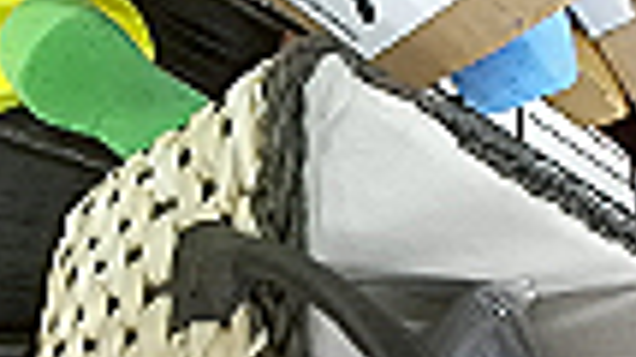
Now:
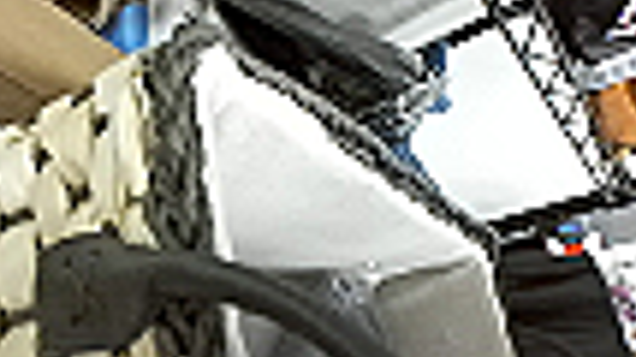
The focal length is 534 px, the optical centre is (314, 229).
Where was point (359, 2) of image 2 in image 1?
out of view
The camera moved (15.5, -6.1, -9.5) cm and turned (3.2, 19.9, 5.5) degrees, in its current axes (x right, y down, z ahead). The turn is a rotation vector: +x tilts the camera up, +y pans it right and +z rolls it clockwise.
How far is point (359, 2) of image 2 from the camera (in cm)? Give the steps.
Same point in image 1: out of view, so can't triangulate
Depth by eye ~ 77.5 cm
